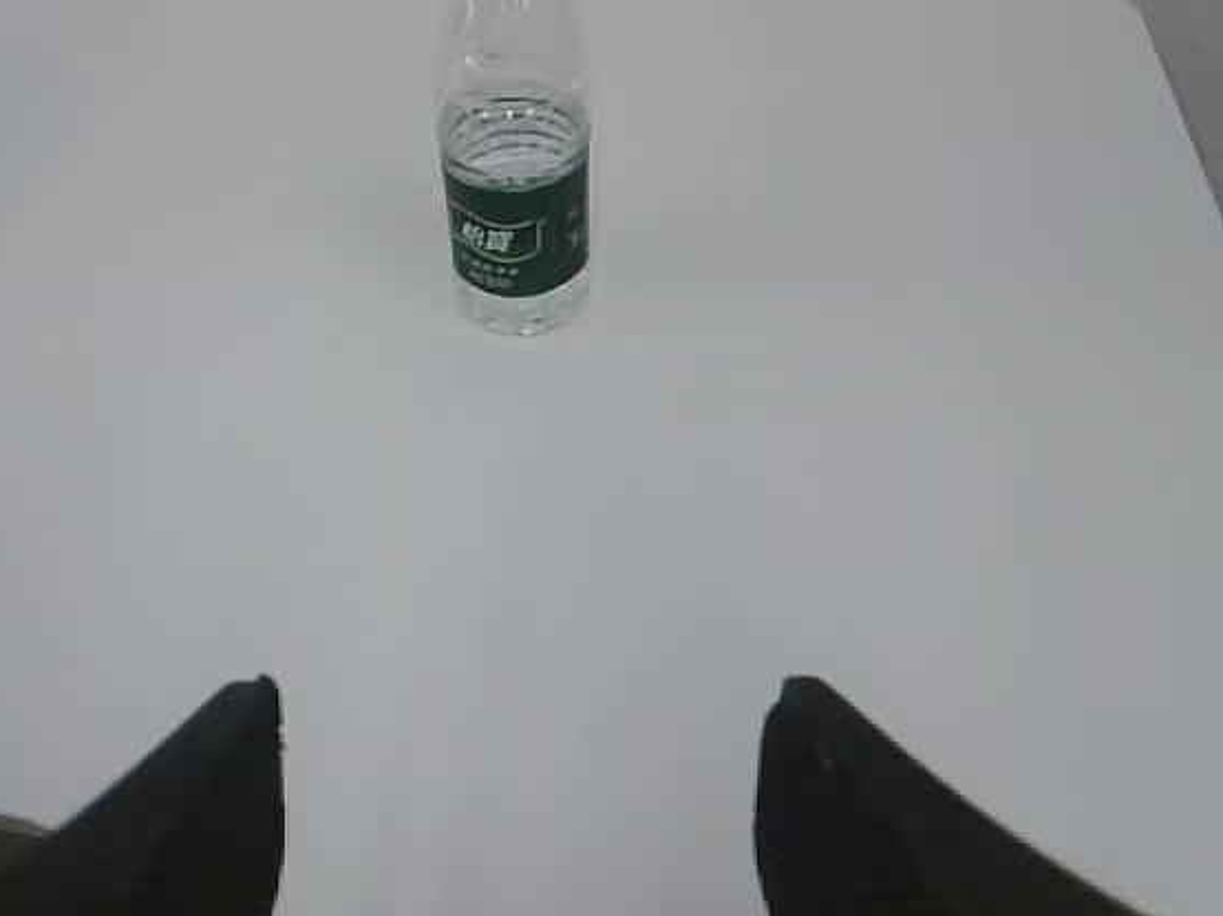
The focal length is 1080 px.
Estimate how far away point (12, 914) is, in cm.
7.5
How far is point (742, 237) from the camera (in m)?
0.508
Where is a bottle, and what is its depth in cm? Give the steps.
Pixel: (511, 67)
Opposite edges: (442, 167), (586, 167)
Size in the image = 586 - 442 = 144 px
True size ≈ 5.5 cm
Distance from the camera = focal length · true size / size in the image = 1080 · 5.5 / 144 = 41.2 cm
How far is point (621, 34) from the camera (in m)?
0.612
